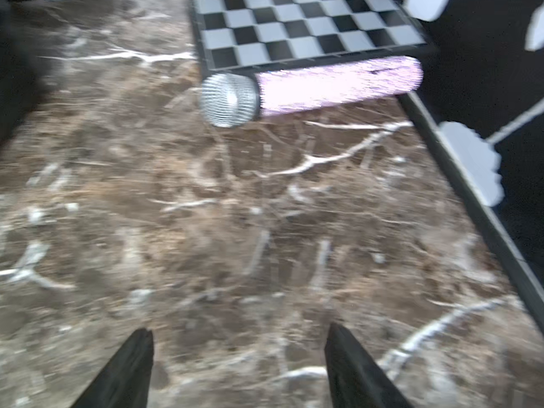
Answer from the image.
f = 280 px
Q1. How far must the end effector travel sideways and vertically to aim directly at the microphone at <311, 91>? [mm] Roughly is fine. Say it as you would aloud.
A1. Seventy-five millimetres to the right and thirty-two millimetres up.

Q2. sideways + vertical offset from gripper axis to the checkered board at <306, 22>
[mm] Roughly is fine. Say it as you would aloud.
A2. Eighty-six millimetres to the right and ninety-two millimetres up.

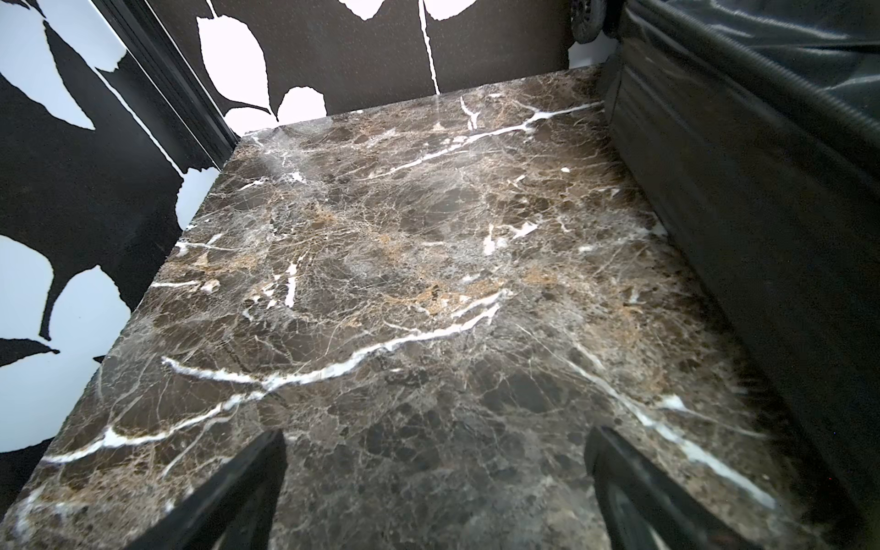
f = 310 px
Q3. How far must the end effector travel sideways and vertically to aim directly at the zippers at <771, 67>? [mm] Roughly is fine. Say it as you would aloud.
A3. One hundred twenty-eight millimetres to the right and ninety-nine millimetres up.

